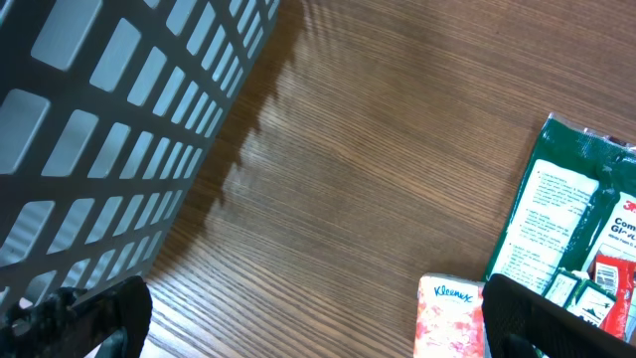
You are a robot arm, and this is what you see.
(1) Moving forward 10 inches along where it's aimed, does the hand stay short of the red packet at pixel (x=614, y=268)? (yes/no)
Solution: No.
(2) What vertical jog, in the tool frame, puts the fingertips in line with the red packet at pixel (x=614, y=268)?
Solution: Down 4.4 inches.
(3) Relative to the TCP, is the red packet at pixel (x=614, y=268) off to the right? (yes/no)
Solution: Yes.
